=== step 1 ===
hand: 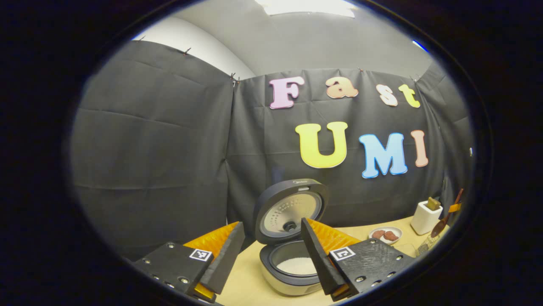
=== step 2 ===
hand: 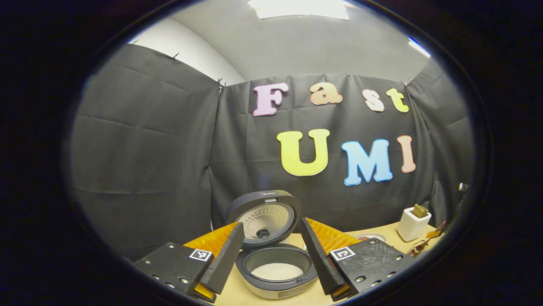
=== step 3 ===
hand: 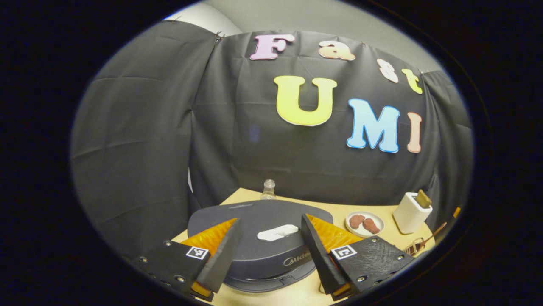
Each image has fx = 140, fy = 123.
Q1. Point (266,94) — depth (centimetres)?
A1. about 73.7 centimetres

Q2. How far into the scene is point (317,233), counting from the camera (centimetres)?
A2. about 10.7 centimetres

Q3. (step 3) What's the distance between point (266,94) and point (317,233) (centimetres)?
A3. about 80.3 centimetres

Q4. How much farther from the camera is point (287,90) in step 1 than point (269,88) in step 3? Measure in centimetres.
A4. 32.1 centimetres

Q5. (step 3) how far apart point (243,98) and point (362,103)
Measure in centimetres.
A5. about 72.6 centimetres

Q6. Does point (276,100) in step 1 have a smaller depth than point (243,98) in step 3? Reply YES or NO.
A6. NO

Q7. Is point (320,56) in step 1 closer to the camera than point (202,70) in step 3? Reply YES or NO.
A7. NO

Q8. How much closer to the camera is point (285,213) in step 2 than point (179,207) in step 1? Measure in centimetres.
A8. 21.5 centimetres

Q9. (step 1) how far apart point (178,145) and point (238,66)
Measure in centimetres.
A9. about 263.9 centimetres

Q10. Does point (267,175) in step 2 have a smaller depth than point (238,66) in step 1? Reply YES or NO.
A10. YES

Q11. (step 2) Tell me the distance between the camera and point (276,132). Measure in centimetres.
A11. about 98.9 centimetres

